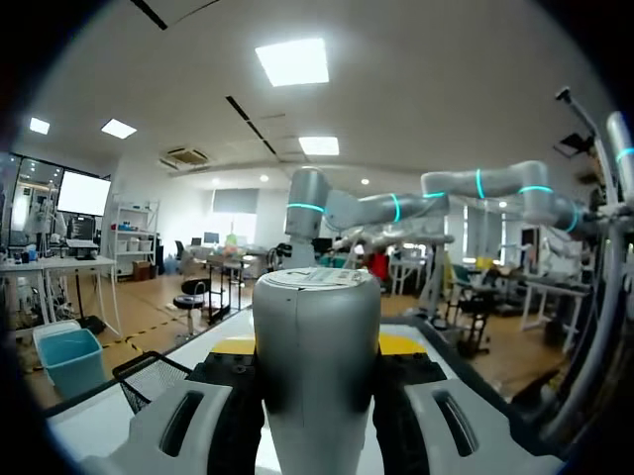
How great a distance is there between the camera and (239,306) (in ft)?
8.877

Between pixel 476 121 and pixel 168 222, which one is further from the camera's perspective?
pixel 168 222

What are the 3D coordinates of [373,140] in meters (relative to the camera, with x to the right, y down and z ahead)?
(0.785, -1.595, 2.833)

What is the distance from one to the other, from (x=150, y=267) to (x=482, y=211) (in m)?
7.356

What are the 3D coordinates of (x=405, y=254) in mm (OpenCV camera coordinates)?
(1914, 225, 4551)

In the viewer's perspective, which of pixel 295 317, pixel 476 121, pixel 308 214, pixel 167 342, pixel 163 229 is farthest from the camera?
pixel 163 229

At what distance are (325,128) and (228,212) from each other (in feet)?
11.060

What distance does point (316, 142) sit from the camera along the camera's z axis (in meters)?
3.081

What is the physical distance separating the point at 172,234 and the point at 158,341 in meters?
3.768

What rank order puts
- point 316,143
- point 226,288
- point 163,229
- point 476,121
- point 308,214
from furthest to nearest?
point 163,229
point 226,288
point 316,143
point 476,121
point 308,214

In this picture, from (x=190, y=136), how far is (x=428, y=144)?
12.358 feet

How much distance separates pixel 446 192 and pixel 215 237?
17.026 feet

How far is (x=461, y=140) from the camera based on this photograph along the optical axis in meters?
2.235

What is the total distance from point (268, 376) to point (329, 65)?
2.198 metres

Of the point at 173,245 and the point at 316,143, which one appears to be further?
the point at 173,245

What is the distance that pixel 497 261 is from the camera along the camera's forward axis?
3.582m

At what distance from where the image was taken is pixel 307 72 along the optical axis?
4.801 ft

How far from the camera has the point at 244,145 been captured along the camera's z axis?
3.186 meters

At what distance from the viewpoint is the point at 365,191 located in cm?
497.2

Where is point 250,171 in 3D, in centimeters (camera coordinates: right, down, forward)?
(-156.2, -159.6, 418.0)

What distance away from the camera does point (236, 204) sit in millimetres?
4854

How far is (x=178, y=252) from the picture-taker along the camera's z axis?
4094mm

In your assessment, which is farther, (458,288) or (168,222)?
(168,222)
